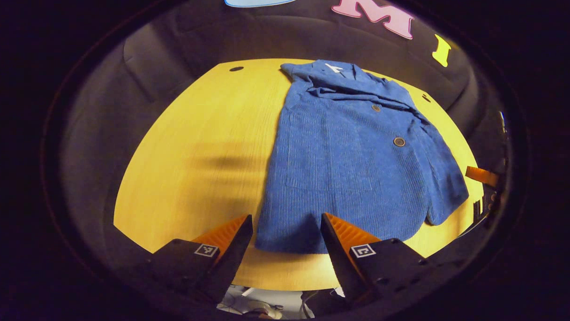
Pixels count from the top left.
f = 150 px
Question: Of pixel 324,65 and pixel 396,149, which sits deeper in the scene?
Answer: pixel 324,65

Question: Tell me which of pixel 179,126 and pixel 369,194 sits nearer to the lens.
Answer: pixel 369,194

Question: depth check: pixel 407,129 vs pixel 173,183, which is farther
Answer: pixel 407,129

Question: How far away does pixel 187,137 sit from the point where this was shot?
Answer: about 229 mm

